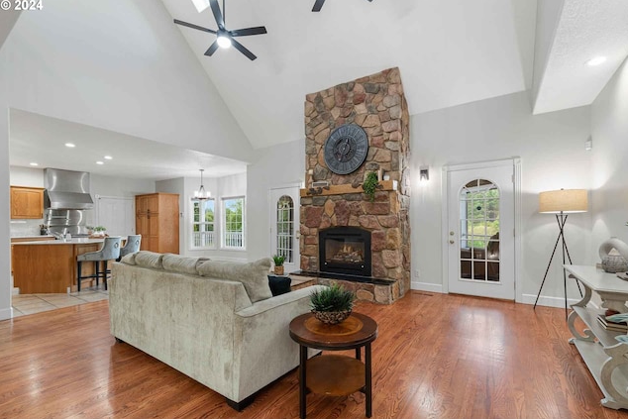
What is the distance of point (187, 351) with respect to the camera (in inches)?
86.4

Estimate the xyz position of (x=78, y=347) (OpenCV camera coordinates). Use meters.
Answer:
(-2.30, 1.34, 2.88)

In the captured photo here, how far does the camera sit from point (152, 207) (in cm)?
858

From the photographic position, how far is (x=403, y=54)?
4346mm

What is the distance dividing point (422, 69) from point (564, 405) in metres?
4.22

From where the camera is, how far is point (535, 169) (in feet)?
13.5

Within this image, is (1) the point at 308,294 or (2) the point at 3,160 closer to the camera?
(1) the point at 308,294

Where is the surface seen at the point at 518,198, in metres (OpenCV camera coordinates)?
(2.93, -0.16, 4.19)

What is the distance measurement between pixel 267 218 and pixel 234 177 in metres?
2.46

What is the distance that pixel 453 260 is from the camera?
15.4 feet

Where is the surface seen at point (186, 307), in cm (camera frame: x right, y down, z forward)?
(-95, 73, 220)

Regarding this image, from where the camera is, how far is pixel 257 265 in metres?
2.08

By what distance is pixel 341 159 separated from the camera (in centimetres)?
506

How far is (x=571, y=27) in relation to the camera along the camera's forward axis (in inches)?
90.6

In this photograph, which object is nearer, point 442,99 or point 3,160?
point 3,160

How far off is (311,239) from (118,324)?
3135mm

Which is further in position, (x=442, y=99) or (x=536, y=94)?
(x=442, y=99)

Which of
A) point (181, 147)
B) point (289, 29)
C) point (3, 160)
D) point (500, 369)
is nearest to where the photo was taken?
point (500, 369)

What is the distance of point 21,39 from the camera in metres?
3.67

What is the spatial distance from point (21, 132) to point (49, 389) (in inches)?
169

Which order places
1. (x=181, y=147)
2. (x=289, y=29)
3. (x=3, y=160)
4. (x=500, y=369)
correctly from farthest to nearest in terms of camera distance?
(x=181, y=147) > (x=289, y=29) > (x=3, y=160) > (x=500, y=369)

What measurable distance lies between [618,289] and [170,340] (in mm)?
3322

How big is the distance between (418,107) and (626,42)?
2.62m
